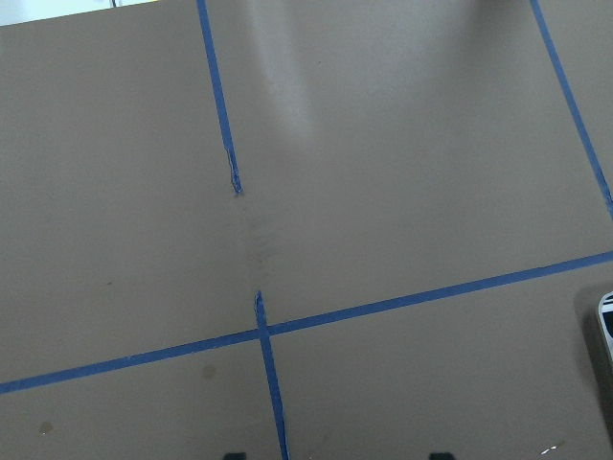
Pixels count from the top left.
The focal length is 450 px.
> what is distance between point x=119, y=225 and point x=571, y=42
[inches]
22.3 in
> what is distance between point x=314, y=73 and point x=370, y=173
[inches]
5.4 in
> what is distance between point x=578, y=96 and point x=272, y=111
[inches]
14.1 in
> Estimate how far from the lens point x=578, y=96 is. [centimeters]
51.9 cm
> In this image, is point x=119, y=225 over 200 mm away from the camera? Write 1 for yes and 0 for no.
1
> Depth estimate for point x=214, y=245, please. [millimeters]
468 mm
